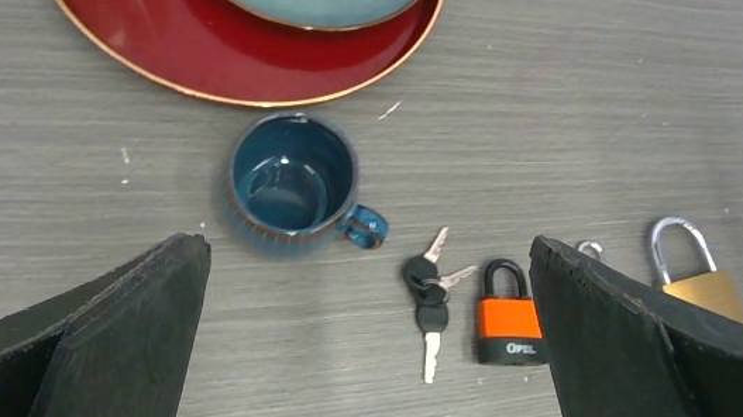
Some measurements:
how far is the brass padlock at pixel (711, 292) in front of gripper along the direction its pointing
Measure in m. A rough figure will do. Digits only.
0.12

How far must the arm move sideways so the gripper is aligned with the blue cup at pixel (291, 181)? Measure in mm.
55 left

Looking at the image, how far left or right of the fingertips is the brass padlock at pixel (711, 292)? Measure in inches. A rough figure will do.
10 right

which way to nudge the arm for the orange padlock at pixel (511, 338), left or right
right

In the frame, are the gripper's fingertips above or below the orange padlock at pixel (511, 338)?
above

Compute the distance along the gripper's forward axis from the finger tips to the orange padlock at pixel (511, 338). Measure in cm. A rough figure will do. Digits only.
7

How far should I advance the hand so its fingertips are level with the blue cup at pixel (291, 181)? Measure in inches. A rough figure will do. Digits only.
6

